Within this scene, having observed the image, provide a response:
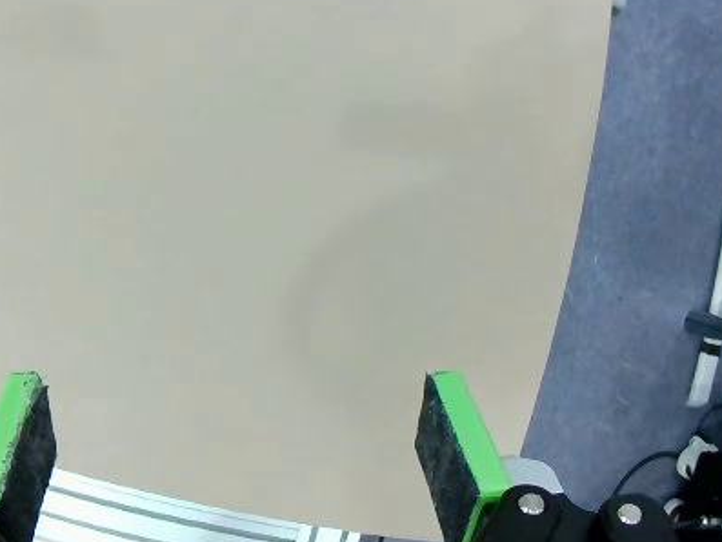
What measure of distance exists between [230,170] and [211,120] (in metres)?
0.034

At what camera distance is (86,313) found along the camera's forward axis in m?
0.407

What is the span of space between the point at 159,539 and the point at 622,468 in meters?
1.260

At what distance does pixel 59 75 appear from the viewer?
1.269 feet

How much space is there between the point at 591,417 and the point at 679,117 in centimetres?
73.8

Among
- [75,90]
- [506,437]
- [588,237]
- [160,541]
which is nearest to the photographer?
[75,90]

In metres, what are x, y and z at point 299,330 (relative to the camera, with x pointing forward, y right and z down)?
(0.432, -0.040, 0.039)

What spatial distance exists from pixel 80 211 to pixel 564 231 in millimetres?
333

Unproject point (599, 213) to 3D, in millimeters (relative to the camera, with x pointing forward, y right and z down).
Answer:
(1420, 541, -122)

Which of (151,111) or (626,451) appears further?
(626,451)

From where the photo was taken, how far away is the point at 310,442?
0.441 metres

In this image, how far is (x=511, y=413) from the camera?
465mm

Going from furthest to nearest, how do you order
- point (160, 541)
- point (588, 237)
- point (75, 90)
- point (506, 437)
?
point (588, 237)
point (160, 541)
point (506, 437)
point (75, 90)

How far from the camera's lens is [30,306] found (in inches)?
15.73

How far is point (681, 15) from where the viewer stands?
56.08 inches

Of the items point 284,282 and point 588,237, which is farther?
point 588,237

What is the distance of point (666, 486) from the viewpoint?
1.515 m

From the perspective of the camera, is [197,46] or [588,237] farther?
[588,237]

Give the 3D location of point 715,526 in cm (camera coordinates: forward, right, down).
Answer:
(127.1, 81.6, 58.5)

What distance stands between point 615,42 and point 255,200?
127.9 centimetres

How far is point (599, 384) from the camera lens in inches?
57.31

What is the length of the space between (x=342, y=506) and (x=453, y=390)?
0.353m

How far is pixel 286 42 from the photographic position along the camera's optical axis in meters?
0.411
